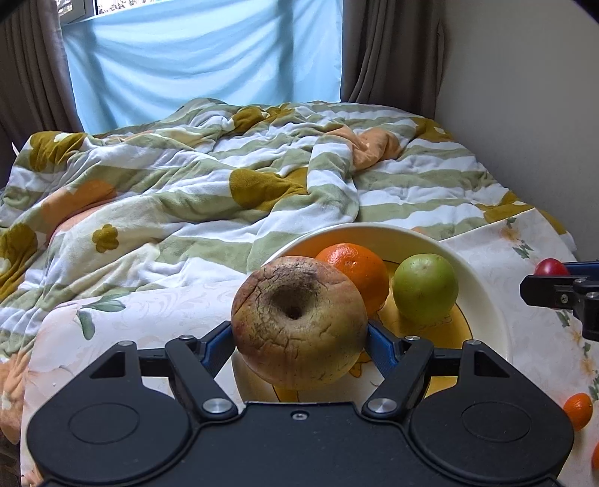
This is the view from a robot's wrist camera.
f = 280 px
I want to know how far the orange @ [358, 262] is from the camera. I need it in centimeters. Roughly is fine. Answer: about 18 centimeters
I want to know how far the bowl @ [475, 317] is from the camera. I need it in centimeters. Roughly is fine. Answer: about 19 centimeters
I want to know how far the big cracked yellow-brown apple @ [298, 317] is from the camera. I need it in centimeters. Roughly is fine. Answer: about 12 centimeters
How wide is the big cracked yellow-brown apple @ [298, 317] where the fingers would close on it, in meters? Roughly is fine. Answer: about 0.06 meters
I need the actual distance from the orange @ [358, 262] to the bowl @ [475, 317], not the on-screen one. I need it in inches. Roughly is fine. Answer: about 4 inches
